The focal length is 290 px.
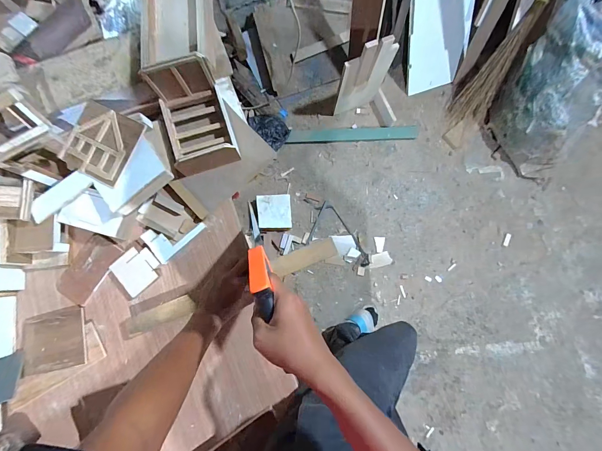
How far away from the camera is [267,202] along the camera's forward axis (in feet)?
4.305

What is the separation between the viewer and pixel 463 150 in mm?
1477

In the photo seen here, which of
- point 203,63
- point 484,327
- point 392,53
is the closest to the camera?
point 203,63

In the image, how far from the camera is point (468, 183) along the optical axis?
1.443 meters

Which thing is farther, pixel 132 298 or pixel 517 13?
pixel 517 13

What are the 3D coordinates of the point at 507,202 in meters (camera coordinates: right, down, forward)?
(1.013, -0.113, 1.425)

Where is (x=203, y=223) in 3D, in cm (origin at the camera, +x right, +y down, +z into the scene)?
(-20.2, -0.3, 59.6)

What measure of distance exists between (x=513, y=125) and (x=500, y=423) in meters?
1.305

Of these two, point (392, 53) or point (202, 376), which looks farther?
point (392, 53)

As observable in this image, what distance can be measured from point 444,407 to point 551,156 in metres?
1.257

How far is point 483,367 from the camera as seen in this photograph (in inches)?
49.46

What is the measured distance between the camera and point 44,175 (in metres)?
0.545

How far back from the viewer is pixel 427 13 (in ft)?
4.173

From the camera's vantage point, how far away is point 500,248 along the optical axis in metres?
1.379

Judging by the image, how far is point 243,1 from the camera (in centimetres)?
123.2

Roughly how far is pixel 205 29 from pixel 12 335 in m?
0.693

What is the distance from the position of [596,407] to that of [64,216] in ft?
6.471

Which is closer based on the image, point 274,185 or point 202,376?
point 202,376

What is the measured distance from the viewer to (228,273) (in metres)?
0.533

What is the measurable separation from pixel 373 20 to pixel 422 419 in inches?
65.61

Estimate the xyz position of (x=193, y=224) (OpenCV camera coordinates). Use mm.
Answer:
(-224, -1, 602)

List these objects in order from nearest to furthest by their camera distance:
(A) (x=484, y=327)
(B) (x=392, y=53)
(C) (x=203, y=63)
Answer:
1. (C) (x=203, y=63)
2. (B) (x=392, y=53)
3. (A) (x=484, y=327)

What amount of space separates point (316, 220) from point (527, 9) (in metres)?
1.258
